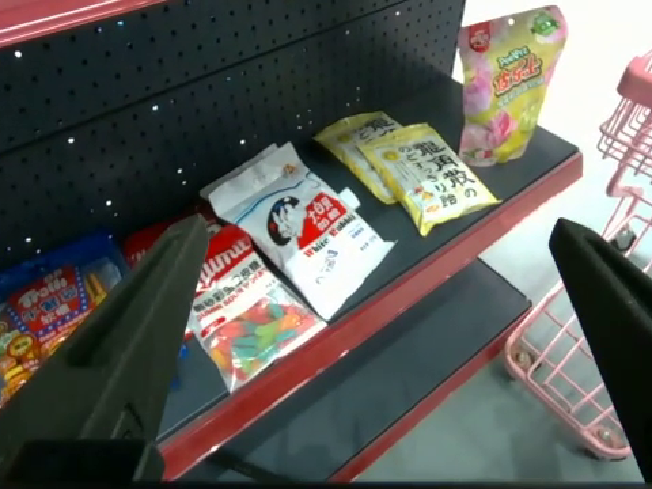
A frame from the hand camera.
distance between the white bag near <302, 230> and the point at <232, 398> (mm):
207
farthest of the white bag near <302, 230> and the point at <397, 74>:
point at <397, 74>
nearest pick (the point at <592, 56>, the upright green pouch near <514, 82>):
upright green pouch near <514, 82>
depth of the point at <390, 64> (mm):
731
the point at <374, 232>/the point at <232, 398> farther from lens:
point at <374, 232>
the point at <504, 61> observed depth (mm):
576
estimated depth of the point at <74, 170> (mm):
525
